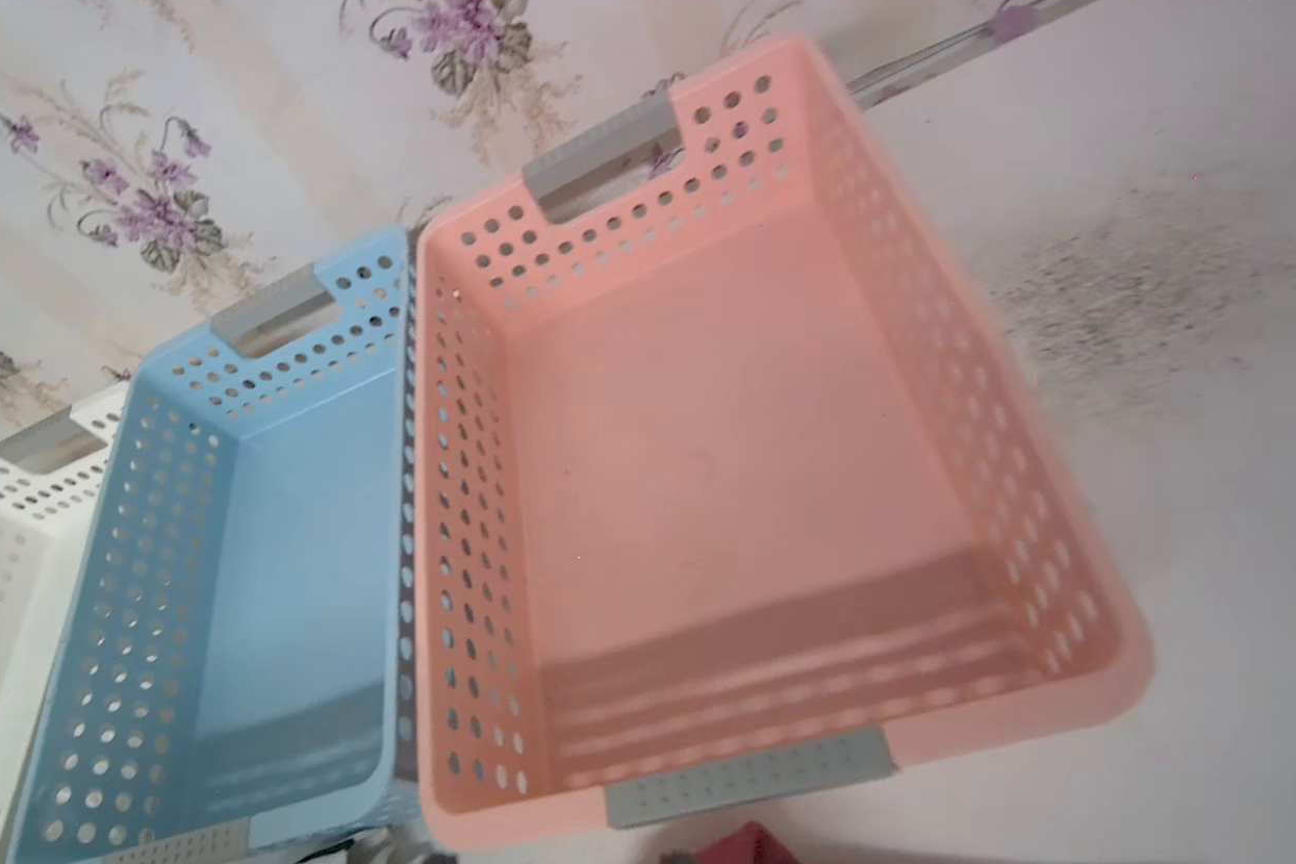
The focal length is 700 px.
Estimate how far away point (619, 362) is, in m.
0.38
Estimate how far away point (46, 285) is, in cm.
49.0
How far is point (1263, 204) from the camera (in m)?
0.28
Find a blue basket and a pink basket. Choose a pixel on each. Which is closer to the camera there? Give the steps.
Blue basket: pixel (222, 738), depth ≈ 39.5 cm
Pink basket: pixel (763, 568), depth ≈ 29.9 cm
Compare the depths: 29.9 < 39.5
Closer: pink basket
